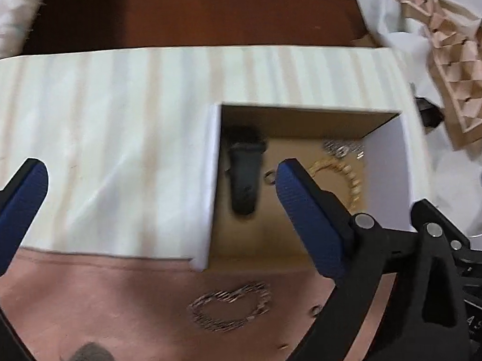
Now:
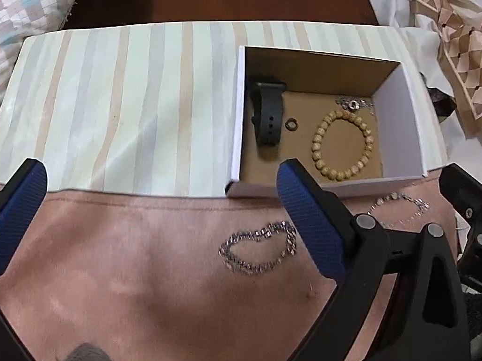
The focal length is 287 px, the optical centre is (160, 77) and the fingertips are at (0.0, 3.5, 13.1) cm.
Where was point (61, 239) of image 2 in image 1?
[29, 295]
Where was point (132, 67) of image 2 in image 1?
[92, 105]
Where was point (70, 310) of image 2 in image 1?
[45, 356]
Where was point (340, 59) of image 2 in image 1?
[333, 113]
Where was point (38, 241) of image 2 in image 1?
[5, 296]
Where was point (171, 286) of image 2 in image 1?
[141, 340]
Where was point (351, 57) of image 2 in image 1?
[344, 110]
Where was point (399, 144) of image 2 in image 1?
[388, 195]
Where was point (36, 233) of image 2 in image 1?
[4, 289]
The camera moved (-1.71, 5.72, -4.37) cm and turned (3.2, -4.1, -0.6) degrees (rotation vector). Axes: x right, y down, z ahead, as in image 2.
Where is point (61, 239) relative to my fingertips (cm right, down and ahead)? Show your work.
Same point in image 1: (29, 295)
Lens distortion: too large to triangulate
Depth ≈ 22.8 cm
Right of the camera ≈ -9.3 cm
Down from the camera ≈ 15.3 cm
Offset = (right, down, depth) − fingertips = (-9.3, 15.3, 22.8) − (0.0, 3.5, 13.1) = (-9.3, 11.8, 9.7) cm
Would the fingertips close on that exact spot? no
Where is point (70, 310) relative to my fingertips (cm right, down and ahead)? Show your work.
Same point in image 1: (45, 356)
Lens distortion: too large to triangulate
Depth ≈ 19.3 cm
Right of the camera ≈ -8.5 cm
Down from the camera ≈ 21.9 cm
Offset = (right, down, depth) − fingertips = (-8.5, 21.9, 19.3) − (0.0, 3.5, 13.1) = (-8.5, 18.4, 6.2) cm
Would the fingertips close on that exact spot? no
